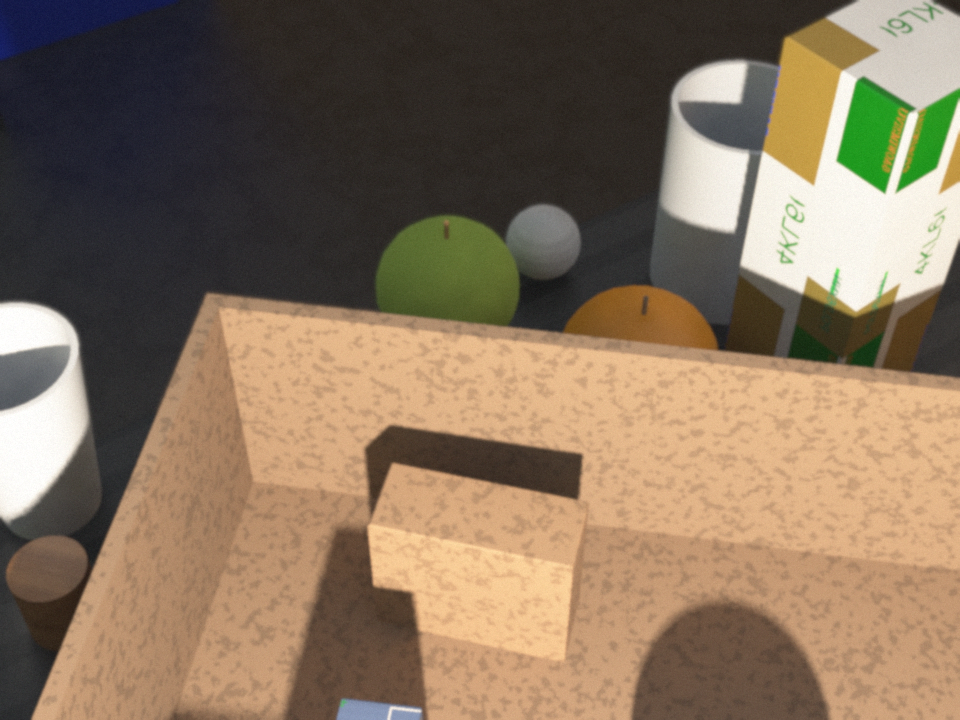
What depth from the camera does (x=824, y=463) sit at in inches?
22.53

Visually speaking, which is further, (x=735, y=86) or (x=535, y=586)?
(x=735, y=86)

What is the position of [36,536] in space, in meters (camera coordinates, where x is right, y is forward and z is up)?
(-0.202, 0.623, -0.081)

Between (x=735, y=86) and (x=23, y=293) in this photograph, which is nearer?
(x=735, y=86)

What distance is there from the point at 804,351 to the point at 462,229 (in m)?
0.175

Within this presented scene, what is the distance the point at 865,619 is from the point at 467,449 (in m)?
0.189

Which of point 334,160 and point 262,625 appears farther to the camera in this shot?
point 334,160

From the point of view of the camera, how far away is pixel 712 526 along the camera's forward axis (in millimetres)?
616

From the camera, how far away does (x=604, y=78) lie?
7.044ft

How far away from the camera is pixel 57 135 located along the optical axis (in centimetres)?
204.8

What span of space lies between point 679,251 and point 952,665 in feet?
0.791

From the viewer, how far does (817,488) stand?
58.5 centimetres

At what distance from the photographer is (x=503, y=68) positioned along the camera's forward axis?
7.102 ft

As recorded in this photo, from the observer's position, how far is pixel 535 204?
1.944m

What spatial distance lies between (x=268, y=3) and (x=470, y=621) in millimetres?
1886

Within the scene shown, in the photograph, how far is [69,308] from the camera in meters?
1.802

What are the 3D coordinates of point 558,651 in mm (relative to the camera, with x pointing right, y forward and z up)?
(33, 574, -123)
